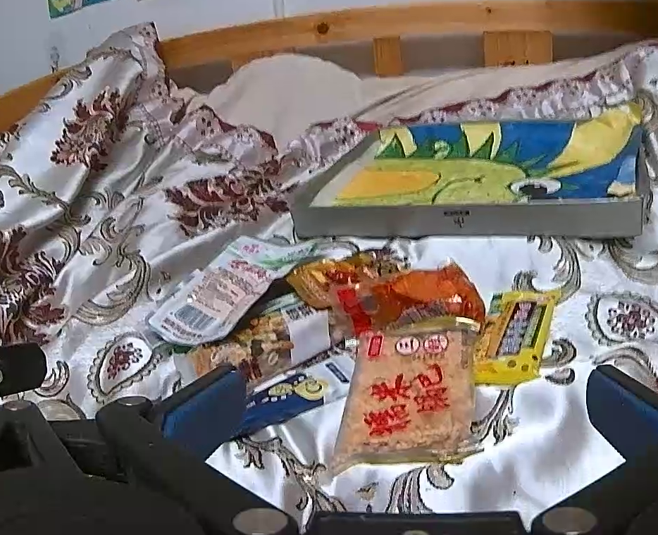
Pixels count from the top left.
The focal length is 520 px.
From where this photo was taken, how far away is the shallow grey tray near <474, 219>?
A. 0.214m
B. 0.456m
C. 2.075m
D. 0.972m
Answer:
B
From the camera's viewpoint, is the small yellow packet near <516, 335> closer in than the surface at <656, 223>?
A. No
B. Yes
Answer:
B
What is the distance between the camera and the orange wrapper near <432, 293>?
A. 0.939m
B. 0.584m
C. 0.364m
Answer:
C
Could you figure out which of the surface at <327, 373> and the surface at <463, 70> is farther away?
A. the surface at <463, 70>
B. the surface at <327, 373>
Answer:
A
Please tell me whether the surface at <279, 350> or the surface at <542, 450> is farther from the camera.
A. the surface at <279, 350>
B. the surface at <542, 450>
Answer:
A
Depth reading at the surface at <345, 155>?
A. 0.660m
B. 1.760m
C. 1.078m
D. 0.404m
Answer:
A
